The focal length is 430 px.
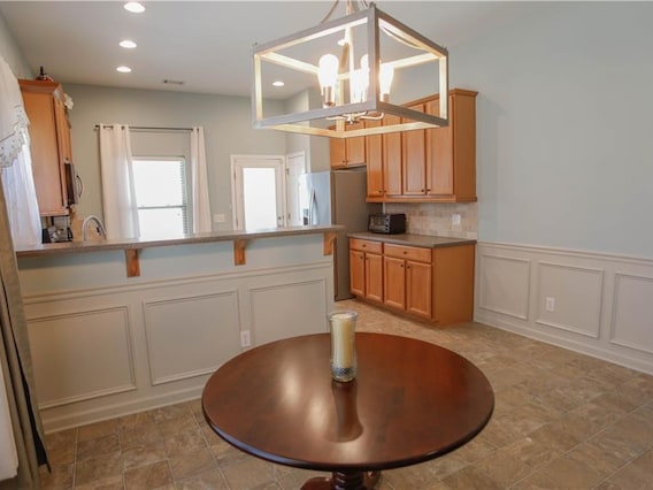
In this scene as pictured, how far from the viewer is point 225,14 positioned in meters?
3.56

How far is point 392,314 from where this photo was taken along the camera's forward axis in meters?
4.78

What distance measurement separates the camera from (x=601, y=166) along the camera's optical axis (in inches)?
130

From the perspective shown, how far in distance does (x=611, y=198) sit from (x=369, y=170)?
8.68 feet

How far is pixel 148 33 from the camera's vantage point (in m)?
3.91

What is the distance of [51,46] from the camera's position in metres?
4.15

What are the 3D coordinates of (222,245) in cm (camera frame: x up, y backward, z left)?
(0, -291, 69)

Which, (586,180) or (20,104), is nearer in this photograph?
(20,104)

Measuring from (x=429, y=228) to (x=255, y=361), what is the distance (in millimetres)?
3550

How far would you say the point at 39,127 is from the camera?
3547mm

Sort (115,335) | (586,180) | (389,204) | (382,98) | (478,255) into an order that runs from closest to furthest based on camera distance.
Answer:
(382,98) < (115,335) < (586,180) < (478,255) < (389,204)

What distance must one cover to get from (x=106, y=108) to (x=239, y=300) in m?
4.11

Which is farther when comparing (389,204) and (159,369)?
(389,204)

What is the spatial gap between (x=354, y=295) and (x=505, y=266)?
6.36 feet

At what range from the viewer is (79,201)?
18.2 ft

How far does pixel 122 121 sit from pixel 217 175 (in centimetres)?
140

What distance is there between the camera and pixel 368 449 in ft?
3.85

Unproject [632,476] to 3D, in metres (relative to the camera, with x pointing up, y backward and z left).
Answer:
(-1.08, -2.01, -1.43)

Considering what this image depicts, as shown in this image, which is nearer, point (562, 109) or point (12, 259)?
point (12, 259)

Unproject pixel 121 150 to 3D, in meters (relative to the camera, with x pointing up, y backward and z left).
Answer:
(1.23, -5.68, 2.67)

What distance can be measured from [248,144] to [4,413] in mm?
5245

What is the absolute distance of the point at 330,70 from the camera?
6.10ft

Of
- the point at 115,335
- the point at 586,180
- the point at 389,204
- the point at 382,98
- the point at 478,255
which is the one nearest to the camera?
the point at 382,98
